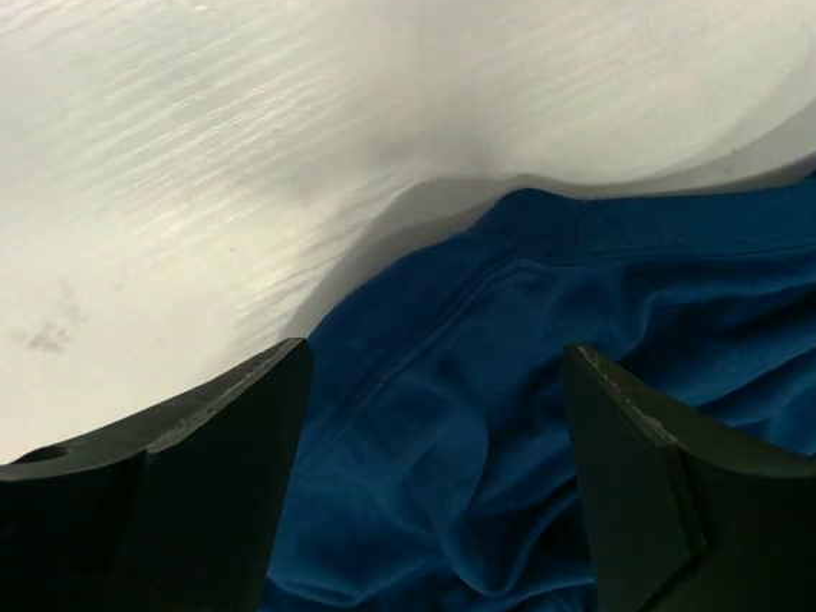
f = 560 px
the t-shirt located at (675, 309) separation from fingertips:
111 millimetres.
